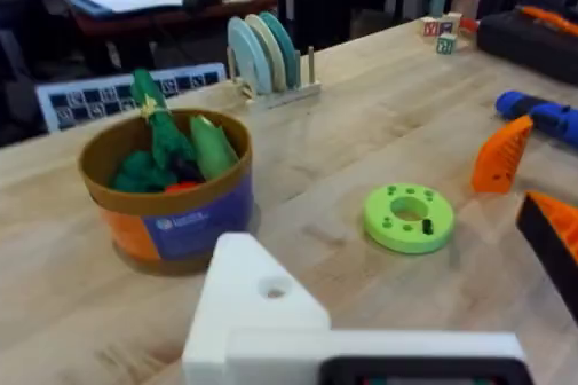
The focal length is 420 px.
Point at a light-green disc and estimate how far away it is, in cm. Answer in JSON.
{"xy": [409, 212], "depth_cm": 42.8}
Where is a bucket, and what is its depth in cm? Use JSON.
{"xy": [167, 226], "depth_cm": 31.7}
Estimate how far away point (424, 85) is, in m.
0.700
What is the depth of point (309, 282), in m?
0.360
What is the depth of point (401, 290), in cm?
35.6
